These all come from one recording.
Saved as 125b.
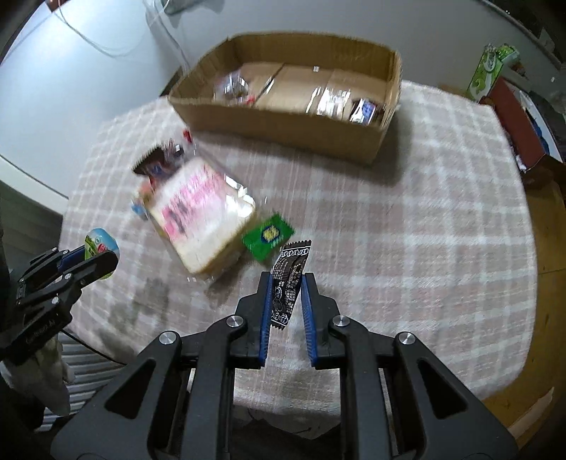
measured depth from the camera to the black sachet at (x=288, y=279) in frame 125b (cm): 11.9
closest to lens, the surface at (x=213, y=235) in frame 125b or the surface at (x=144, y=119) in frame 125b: surface at (x=213, y=235) in frame 125b
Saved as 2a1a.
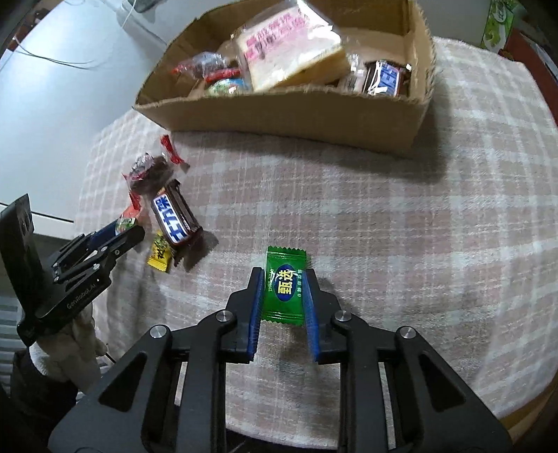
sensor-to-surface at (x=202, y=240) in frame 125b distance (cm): 17.0
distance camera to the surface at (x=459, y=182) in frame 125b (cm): 18.1
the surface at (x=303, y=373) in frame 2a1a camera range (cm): 12.8
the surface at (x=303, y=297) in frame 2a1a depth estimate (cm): 11.2
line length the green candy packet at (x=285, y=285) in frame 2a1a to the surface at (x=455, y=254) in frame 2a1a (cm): 11.4
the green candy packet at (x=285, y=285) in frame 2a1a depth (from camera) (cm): 12.2
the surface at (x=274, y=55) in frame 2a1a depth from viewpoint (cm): 13.3
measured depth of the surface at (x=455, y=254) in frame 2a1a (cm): 10.7
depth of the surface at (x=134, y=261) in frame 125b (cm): 21.6
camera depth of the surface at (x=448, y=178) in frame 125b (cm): 18.4
